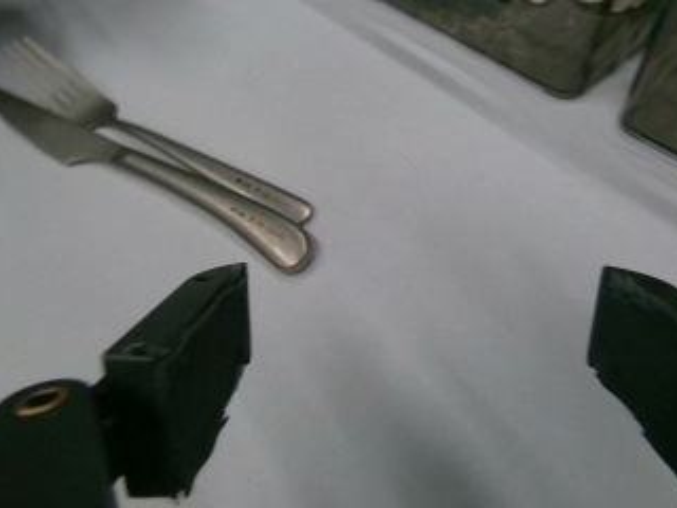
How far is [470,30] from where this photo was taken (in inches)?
8.62

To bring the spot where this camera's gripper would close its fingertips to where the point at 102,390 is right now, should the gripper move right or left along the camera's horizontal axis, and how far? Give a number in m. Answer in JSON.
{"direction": "left", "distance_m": 0.049}

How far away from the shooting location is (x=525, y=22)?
0.619 ft

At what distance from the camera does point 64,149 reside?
9.30 inches

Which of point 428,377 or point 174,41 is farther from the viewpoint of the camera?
point 174,41

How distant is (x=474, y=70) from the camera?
0.22 m

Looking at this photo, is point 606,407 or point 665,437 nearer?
point 665,437

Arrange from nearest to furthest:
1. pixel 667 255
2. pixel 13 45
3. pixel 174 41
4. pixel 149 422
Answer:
pixel 149 422
pixel 667 255
pixel 174 41
pixel 13 45

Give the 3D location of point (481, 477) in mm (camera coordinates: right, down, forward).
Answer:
(40, 62, 124)

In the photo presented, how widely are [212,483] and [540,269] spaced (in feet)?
0.41

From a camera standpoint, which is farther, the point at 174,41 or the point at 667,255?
the point at 174,41

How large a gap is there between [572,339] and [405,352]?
0.174 ft

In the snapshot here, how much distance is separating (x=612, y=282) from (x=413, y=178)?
0.11 meters

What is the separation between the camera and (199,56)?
0.874 feet

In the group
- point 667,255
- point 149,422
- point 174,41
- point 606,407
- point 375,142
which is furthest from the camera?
point 174,41

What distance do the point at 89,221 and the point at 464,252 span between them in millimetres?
160

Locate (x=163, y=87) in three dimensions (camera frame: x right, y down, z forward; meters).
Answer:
(-0.093, -0.090, 0.255)

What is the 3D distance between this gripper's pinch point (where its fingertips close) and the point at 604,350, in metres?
0.04

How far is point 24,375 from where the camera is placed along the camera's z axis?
0.558 ft

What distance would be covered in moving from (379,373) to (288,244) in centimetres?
5.9

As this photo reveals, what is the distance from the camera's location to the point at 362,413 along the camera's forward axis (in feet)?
0.46

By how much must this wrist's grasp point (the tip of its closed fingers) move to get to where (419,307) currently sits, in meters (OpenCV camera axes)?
(0.010, 0.010, 0.044)

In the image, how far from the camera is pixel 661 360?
7.2 centimetres

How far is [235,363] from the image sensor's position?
0.09 meters

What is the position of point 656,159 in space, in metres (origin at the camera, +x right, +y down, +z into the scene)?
(0.125, -0.037, 0.171)

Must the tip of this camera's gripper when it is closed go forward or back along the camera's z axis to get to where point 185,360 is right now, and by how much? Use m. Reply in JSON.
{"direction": "back", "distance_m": 0.043}

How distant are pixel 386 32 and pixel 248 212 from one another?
13.7 cm
